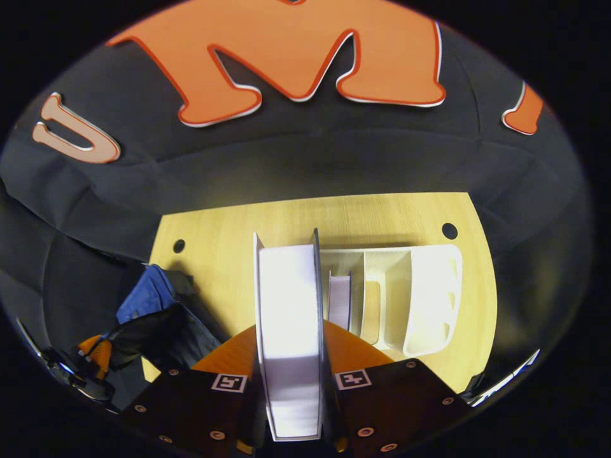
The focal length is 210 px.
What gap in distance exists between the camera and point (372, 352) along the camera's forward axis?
0.087 metres

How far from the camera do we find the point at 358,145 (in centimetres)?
32.0

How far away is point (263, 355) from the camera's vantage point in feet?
0.311

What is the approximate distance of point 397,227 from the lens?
0.534 m

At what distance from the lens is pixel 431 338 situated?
0.902 ft

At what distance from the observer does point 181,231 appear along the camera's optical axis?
62.9 cm

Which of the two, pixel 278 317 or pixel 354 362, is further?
pixel 278 317

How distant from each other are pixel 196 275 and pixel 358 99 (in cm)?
63.8

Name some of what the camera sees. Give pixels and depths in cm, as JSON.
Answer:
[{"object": "white book", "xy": [289, 318], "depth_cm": 10.7}]

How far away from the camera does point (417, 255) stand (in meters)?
0.312

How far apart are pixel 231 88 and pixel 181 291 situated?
0.501m

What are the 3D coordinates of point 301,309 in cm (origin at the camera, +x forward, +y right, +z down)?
(11.0, -0.2, 5.3)

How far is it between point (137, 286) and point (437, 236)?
0.866 m

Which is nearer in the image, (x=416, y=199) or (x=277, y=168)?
(x=277, y=168)

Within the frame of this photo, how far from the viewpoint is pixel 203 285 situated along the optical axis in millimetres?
533

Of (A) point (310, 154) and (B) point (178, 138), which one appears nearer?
(B) point (178, 138)

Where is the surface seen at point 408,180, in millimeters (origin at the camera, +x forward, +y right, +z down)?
(463, 264, -139)

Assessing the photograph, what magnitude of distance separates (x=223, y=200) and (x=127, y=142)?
0.356 meters
